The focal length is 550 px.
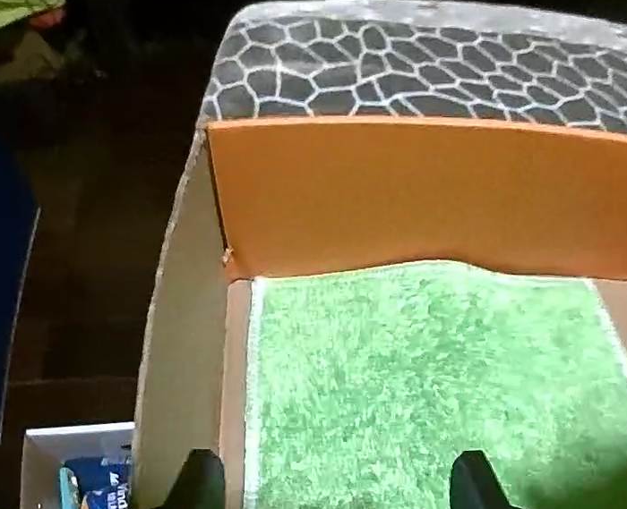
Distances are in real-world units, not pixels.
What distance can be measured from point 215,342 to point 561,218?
0.527ft

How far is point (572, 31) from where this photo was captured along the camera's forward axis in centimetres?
43.0

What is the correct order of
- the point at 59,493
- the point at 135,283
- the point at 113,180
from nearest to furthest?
the point at 59,493
the point at 135,283
the point at 113,180

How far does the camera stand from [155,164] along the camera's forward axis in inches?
33.93

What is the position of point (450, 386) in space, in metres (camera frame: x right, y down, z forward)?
(0.055, 0.052, 0.212)

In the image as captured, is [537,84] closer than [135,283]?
Yes

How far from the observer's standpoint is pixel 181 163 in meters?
0.860

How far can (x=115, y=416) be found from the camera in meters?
0.614

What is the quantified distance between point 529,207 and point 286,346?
0.398 feet

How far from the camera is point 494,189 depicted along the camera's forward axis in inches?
8.57

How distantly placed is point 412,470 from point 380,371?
43 mm

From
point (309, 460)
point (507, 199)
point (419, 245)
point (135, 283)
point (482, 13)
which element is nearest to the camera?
point (309, 460)

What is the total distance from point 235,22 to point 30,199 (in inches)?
21.26

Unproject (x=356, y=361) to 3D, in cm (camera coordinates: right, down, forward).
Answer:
(1.7, 4.4, 22.3)

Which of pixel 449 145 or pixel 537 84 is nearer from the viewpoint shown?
pixel 449 145

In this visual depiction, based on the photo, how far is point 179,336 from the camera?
0.170 meters

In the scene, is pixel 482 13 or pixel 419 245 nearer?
pixel 419 245

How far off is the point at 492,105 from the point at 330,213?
0.630ft

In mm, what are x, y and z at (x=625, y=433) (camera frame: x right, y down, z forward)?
(126, 69, 189)

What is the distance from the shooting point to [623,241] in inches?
9.52

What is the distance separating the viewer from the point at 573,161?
0.672 ft

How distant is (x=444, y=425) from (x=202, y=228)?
119 mm

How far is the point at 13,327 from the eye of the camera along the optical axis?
0.688 meters
